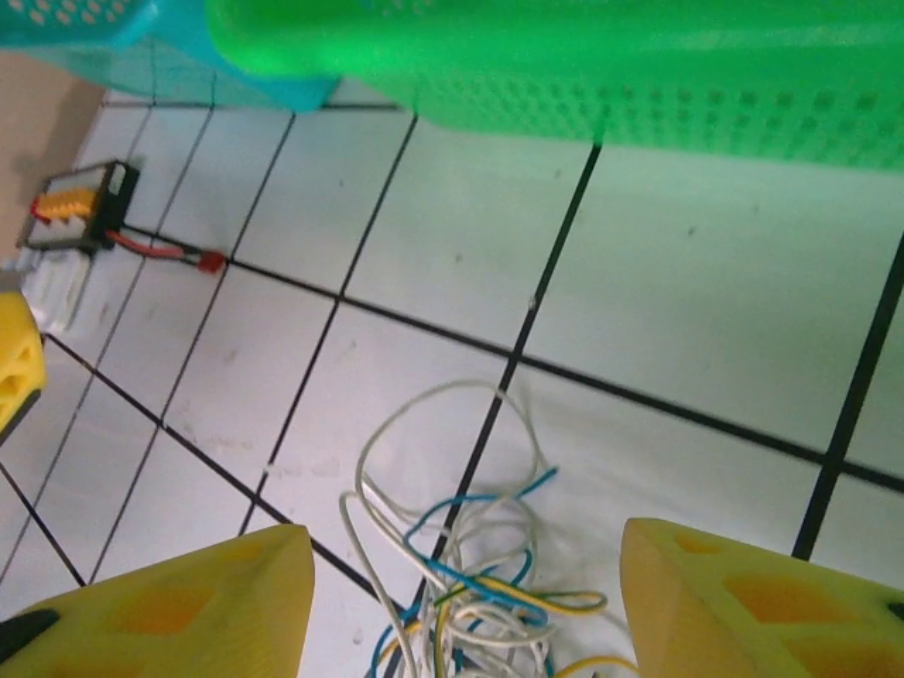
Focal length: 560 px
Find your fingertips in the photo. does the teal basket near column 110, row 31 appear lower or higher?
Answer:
higher
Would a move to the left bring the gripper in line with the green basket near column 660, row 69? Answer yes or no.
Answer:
no
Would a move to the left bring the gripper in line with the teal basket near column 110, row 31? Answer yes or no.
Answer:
yes
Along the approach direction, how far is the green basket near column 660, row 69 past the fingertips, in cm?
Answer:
approximately 3.8 cm
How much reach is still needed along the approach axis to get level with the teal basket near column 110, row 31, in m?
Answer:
approximately 0.185 m
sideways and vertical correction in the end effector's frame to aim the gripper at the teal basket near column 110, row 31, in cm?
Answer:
13.9 cm left, 8.6 cm up
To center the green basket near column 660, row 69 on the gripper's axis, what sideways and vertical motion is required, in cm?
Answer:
3.4 cm right, 7.2 cm up
